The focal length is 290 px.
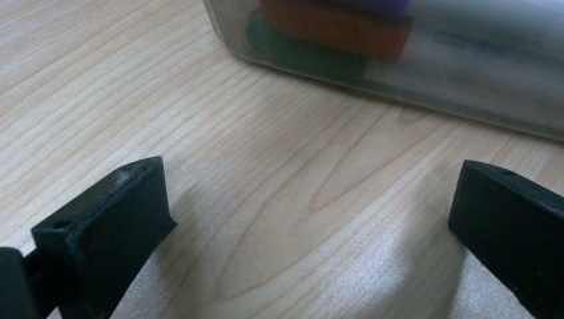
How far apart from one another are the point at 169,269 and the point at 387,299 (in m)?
0.069

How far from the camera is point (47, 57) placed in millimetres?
126

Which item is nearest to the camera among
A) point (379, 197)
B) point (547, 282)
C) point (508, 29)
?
point (547, 282)

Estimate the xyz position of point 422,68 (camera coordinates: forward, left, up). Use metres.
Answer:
(0.101, -0.049, 0.032)

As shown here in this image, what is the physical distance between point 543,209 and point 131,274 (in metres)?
0.093

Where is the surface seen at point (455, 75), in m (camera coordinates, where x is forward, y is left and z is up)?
(0.099, -0.060, 0.029)

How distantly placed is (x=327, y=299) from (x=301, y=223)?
25 mm

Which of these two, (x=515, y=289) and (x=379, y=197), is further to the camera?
(x=379, y=197)

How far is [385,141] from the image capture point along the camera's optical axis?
0.113 meters

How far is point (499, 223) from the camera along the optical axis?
70 millimetres

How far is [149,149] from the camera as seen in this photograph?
109 millimetres

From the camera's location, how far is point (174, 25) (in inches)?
5.32

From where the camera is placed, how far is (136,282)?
9.0 centimetres

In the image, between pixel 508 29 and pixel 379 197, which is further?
pixel 379 197

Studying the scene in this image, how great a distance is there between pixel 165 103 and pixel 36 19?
8.3cm

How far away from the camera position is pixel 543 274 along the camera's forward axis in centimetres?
6.1

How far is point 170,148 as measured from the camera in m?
0.109

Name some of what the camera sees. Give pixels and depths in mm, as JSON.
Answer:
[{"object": "bin wall", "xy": [466, 73], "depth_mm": 97}]
